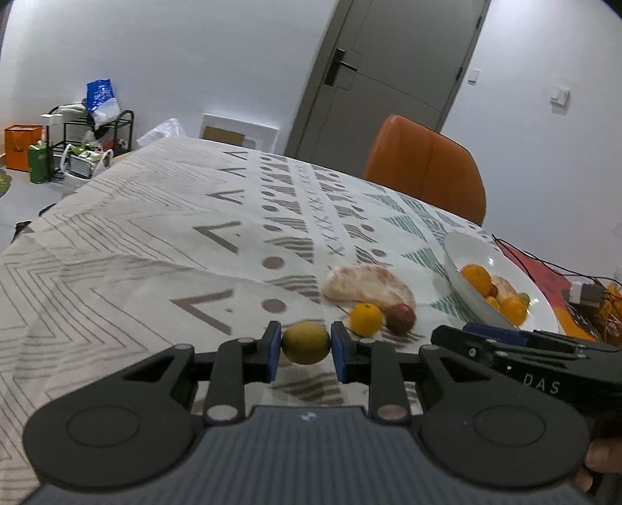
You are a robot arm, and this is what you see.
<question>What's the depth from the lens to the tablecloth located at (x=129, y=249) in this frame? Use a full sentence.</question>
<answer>From where the picture was taken, the tablecloth located at (x=129, y=249) is about 19.8 centimeters away.</answer>
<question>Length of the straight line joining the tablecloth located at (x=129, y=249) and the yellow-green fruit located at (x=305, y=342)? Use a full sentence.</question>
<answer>The actual distance between the tablecloth located at (x=129, y=249) and the yellow-green fruit located at (x=305, y=342) is close to 16.3 centimeters.</answer>
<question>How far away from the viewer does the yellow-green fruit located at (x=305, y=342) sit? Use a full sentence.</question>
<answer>The distance from the camera to the yellow-green fruit located at (x=305, y=342) is 13.1 centimeters.</answer>
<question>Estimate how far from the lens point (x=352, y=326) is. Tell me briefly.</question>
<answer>The camera is separated from point (x=352, y=326) by 21.1 centimeters.</answer>
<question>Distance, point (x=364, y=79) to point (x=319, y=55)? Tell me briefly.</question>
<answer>Point (x=364, y=79) and point (x=319, y=55) sit about 29.1 centimeters from each other.</answer>
